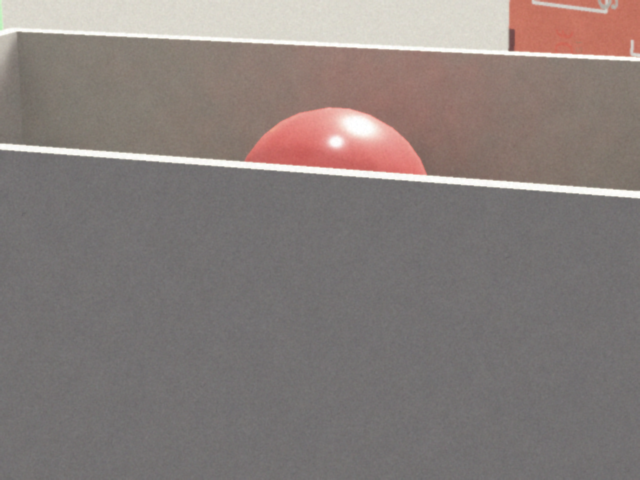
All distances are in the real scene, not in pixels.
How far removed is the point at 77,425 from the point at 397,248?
11.0cm

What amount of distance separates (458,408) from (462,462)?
14 millimetres

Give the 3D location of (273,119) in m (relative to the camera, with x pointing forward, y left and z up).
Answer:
(0.619, 0.018, 0.046)

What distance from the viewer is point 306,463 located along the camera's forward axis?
0.428 m

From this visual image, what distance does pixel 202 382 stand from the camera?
0.432 m

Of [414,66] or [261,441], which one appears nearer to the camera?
[261,441]

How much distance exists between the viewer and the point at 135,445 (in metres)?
0.445

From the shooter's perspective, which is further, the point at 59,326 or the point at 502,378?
the point at 59,326

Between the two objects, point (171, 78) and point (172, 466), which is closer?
point (172, 466)

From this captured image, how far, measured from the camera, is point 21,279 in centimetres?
44.4

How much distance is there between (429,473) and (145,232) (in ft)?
0.317

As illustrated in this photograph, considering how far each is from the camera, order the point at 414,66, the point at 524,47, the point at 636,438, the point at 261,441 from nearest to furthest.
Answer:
the point at 636,438 → the point at 261,441 → the point at 414,66 → the point at 524,47

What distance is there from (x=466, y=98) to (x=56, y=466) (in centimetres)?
21.7

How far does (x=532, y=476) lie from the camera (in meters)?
0.406

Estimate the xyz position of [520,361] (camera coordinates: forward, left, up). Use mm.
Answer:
(399, -49, -30)

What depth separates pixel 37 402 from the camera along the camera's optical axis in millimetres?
453

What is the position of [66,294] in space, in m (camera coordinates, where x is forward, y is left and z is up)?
(0.440, 0.069, -0.015)

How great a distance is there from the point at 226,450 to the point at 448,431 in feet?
0.207

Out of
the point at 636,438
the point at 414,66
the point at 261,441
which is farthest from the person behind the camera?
the point at 414,66

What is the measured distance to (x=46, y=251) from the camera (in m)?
0.439

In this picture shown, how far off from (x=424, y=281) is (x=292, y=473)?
67 millimetres

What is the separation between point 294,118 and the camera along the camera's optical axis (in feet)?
1.764

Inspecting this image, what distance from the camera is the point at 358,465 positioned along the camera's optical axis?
0.422 meters
